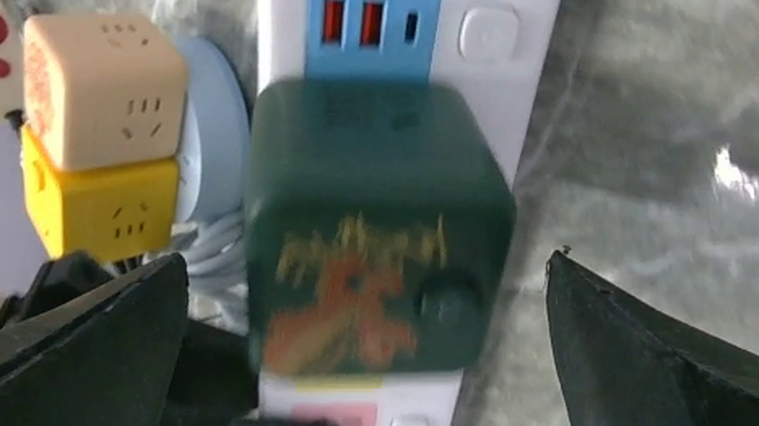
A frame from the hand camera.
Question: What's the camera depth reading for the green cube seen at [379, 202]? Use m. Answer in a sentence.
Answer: Relative to the camera, the green cube seen at [379, 202] sits at a depth of 0.128 metres.

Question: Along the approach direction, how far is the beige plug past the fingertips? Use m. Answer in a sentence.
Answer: Counting only the direction the gripper points, the beige plug is ahead of the jaw tips by 0.130 metres.

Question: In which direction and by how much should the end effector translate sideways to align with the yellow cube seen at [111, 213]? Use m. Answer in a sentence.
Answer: To be in line with the yellow cube seen at [111, 213], the fingertips should slide 0.134 metres left.

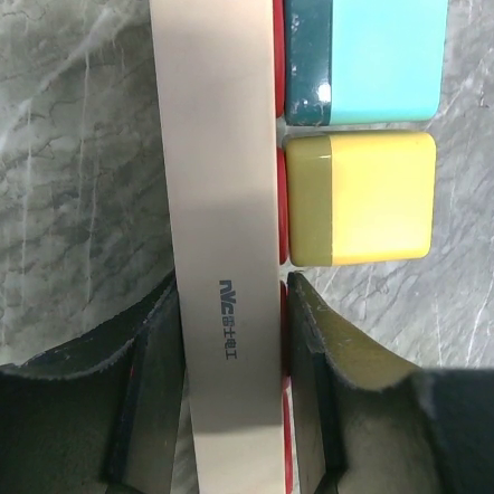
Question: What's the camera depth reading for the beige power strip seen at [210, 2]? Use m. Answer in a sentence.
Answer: Relative to the camera, the beige power strip seen at [210, 2] sits at a depth of 0.094 metres.

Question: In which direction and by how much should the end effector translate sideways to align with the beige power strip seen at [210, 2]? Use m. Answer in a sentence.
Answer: To be in line with the beige power strip seen at [210, 2], the fingertips should slide 0.004 metres left.

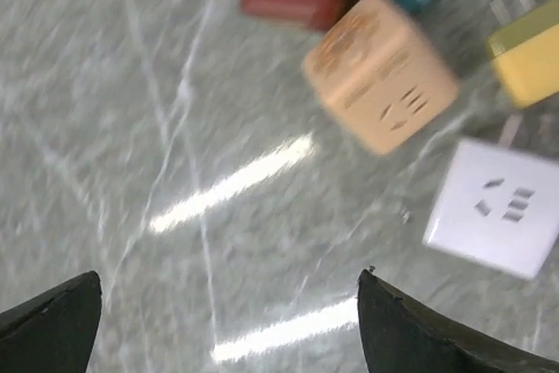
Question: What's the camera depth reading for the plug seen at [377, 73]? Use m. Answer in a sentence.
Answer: Relative to the camera, the plug seen at [377, 73] sits at a depth of 0.226 metres.

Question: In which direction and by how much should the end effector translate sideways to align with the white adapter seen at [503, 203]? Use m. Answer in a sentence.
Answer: To be in line with the white adapter seen at [503, 203], the fingertips should slide 0.136 metres right.

